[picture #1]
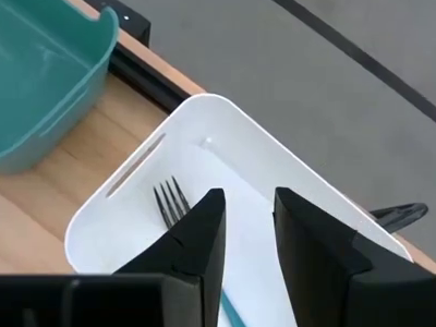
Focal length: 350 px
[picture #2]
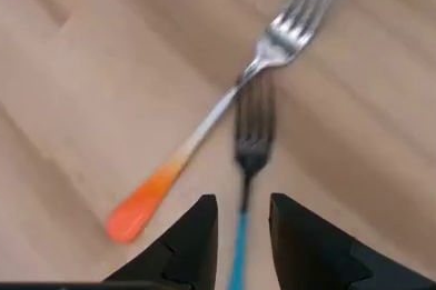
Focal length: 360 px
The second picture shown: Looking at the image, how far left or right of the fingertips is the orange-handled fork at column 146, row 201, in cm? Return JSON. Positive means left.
{"left_cm": 5.1}

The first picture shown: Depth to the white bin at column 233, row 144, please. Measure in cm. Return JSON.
{"estimate_cm": 27.7}

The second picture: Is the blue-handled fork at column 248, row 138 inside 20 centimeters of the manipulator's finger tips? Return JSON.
{"estimate": true}

